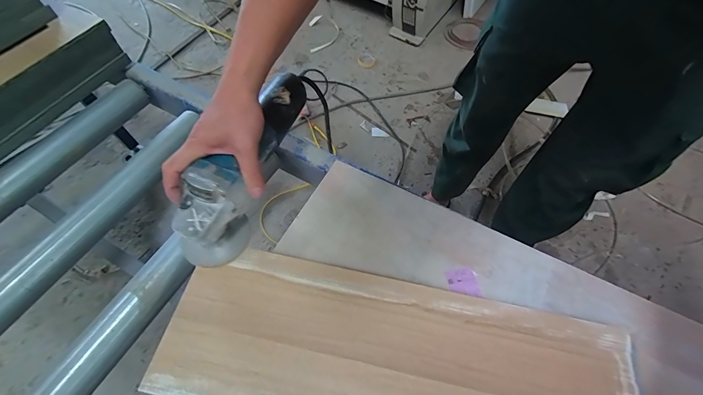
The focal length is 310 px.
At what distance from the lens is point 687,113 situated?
441 millimetres

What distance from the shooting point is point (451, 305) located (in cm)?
38.6

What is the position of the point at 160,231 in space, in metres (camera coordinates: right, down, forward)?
(-0.697, 0.124, 1.118)

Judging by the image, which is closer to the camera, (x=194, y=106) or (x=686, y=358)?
(x=686, y=358)

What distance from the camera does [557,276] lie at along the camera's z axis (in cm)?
42.5

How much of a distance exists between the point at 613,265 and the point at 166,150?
1385mm

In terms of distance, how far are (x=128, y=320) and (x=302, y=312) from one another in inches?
9.60

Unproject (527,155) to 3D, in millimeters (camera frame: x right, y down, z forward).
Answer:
(726, -174, 1258)

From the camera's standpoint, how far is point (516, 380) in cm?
34.3

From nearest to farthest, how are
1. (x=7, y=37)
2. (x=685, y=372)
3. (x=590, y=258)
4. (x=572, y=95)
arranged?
(x=685, y=372), (x=7, y=37), (x=590, y=258), (x=572, y=95)

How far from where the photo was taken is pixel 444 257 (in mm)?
429

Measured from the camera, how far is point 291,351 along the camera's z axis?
35.3cm

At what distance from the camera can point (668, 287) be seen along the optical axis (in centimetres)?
100.9

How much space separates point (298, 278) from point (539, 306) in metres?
0.312

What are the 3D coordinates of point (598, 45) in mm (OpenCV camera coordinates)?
(381, -235, 472)

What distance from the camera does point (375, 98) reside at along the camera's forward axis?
4.682ft

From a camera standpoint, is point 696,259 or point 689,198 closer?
point 696,259

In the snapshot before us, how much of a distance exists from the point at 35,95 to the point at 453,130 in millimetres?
869

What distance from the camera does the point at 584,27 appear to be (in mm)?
467

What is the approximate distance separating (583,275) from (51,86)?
2.970 feet

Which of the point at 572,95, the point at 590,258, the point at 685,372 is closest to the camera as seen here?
the point at 685,372

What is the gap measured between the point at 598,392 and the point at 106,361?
0.593 meters

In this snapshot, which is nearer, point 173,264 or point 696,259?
point 173,264
